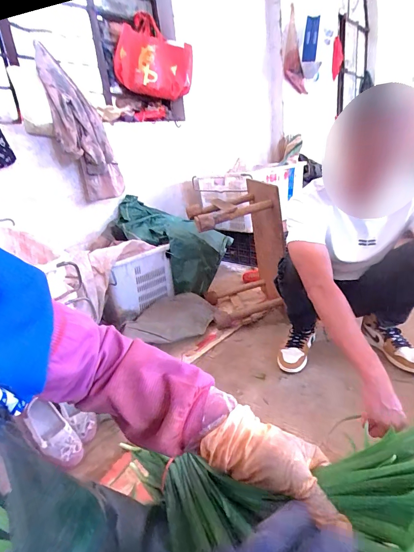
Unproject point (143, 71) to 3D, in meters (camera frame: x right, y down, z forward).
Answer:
(-0.314, -1.012, 1.626)

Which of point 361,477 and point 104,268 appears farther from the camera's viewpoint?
point 104,268

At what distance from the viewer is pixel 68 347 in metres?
0.309

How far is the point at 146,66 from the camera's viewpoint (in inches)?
63.23

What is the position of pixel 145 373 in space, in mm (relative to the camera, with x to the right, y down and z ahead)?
(-64, 101, 341)

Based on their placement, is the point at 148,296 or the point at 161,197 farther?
the point at 161,197

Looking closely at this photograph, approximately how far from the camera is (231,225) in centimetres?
185.5

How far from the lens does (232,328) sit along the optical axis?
4.657 feet

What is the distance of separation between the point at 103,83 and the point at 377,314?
5.180 ft

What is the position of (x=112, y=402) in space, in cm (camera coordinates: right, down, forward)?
(-9.7, 12.9, 33.5)

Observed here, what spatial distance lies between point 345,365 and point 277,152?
1.593m

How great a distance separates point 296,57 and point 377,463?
97.34 inches

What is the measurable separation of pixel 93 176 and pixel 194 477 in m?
1.397

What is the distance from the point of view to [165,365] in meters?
0.348

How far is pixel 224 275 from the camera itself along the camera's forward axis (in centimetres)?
189.9

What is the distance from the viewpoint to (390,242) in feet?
3.170

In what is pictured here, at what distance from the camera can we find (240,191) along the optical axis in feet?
5.456

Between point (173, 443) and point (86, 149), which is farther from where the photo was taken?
point (86, 149)

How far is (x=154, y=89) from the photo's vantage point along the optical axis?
5.399 ft

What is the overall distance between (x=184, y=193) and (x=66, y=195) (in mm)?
635

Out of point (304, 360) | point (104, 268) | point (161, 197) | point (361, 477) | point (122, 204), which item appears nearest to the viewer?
point (361, 477)

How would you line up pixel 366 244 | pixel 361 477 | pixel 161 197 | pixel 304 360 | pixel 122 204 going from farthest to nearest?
pixel 161 197
pixel 122 204
pixel 304 360
pixel 366 244
pixel 361 477

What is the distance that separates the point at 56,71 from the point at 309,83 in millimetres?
1648
